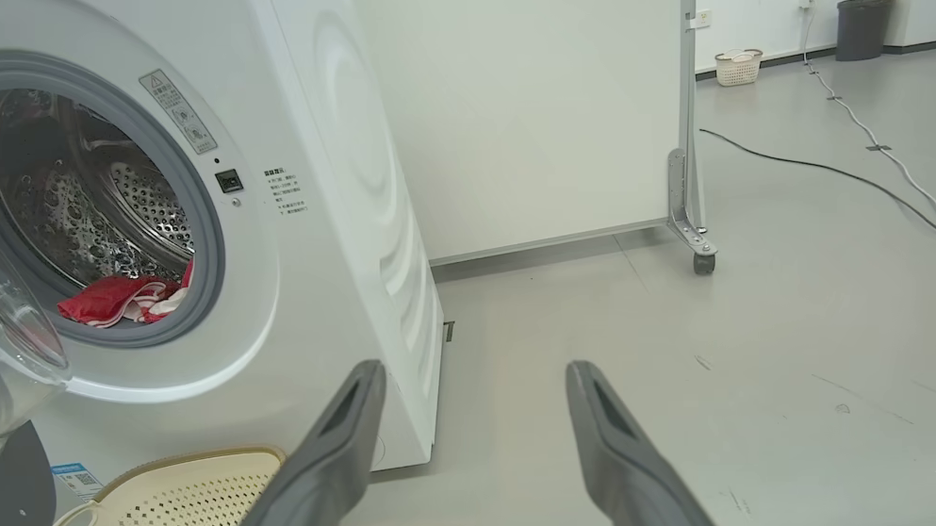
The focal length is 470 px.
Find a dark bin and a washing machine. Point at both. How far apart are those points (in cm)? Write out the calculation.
Dark bin: at (853, 20), depth ≈ 219.8 cm
Washing machine: at (149, 128), depth ≈ 41.3 cm
Gap in the image plane ≈ 263.6 cm
Depth gap = 219.8 - 41.3 = 178.5 cm
Distance = √(gap in the image plane² + depth gap²) = √(263.6² + 178.5²) = 318.4 cm
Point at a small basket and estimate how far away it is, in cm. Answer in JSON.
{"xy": [740, 60], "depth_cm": 221.0}
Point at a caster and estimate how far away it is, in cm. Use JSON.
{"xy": [702, 260], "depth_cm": 93.7}
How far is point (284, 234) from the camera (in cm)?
45.8
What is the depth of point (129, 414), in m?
0.597
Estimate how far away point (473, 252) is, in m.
1.117
